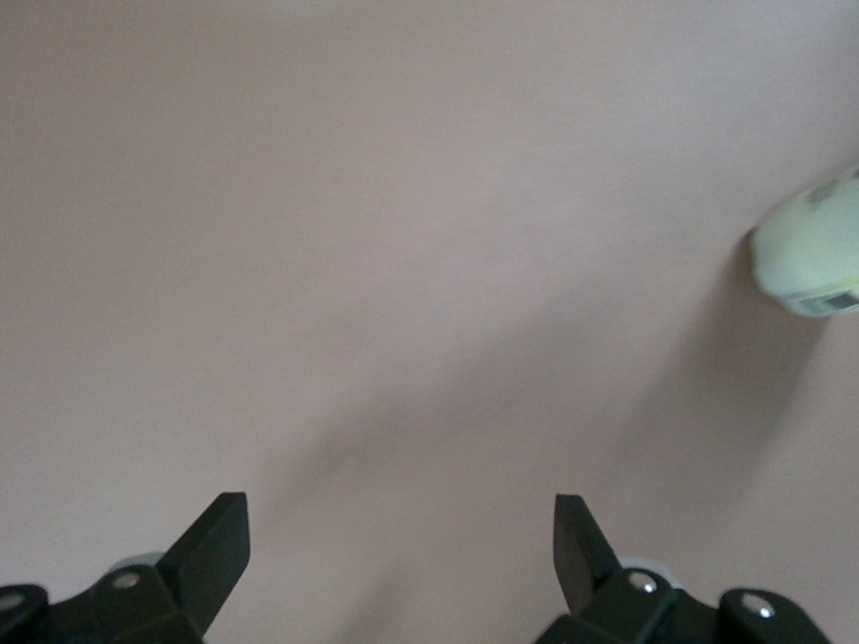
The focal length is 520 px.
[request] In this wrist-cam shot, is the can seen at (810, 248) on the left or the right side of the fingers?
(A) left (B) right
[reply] B
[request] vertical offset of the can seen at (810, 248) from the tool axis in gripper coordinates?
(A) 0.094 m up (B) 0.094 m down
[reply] A
